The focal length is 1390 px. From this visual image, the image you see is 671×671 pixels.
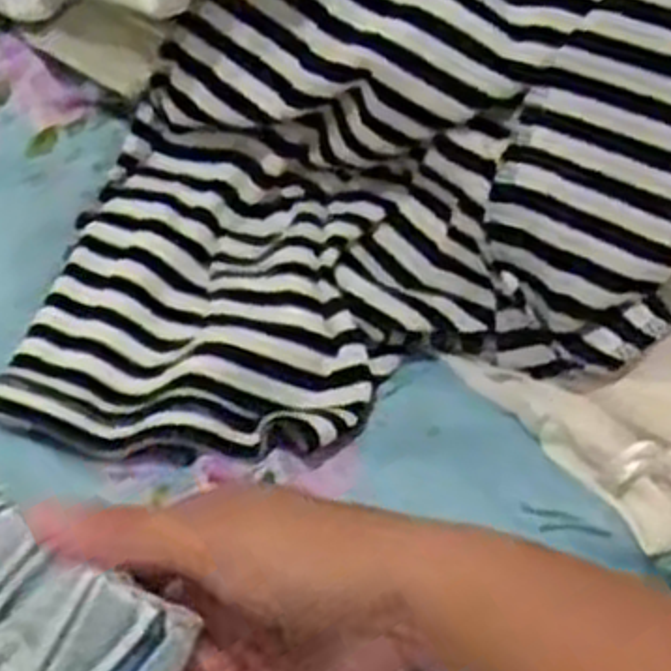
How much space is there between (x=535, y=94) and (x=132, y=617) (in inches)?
8.43

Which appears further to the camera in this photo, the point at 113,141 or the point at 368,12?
the point at 113,141

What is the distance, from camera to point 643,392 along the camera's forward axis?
46.4cm

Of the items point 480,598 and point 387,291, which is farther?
point 387,291

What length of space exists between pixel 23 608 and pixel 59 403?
108 mm

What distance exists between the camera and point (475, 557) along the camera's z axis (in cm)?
36.9

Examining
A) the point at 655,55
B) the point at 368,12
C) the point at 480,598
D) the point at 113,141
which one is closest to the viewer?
the point at 480,598

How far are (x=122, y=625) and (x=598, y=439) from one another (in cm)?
17.3

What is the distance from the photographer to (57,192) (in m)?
0.538

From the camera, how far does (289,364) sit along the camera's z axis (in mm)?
481

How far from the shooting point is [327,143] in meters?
0.514

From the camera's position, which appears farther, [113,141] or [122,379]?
[113,141]

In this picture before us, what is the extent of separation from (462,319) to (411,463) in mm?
56

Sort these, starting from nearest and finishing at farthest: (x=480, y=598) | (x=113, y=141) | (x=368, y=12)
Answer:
(x=480, y=598)
(x=368, y=12)
(x=113, y=141)

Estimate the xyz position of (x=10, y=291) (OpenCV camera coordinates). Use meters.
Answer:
(-0.118, -0.016, 0.507)

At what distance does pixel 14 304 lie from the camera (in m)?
0.504

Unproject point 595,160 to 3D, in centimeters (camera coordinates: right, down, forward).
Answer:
(8.4, -5.7, 45.2)

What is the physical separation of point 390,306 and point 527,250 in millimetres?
58

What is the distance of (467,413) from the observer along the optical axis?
18.89 inches

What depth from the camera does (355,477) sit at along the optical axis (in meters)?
0.462

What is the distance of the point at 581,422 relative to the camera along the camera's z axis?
459mm

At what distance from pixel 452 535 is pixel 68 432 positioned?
0.157 metres

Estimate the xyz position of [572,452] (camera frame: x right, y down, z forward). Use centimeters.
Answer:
(7.9, 3.9, 45.9)
